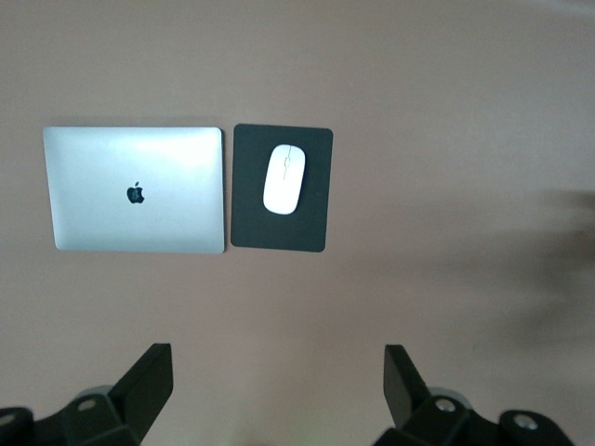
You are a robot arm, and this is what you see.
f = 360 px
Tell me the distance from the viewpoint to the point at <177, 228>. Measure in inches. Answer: 24.5 in
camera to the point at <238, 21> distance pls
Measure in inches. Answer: 22.2 in
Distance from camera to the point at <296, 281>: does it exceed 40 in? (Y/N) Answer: N
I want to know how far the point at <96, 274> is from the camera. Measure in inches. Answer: 25.4 in
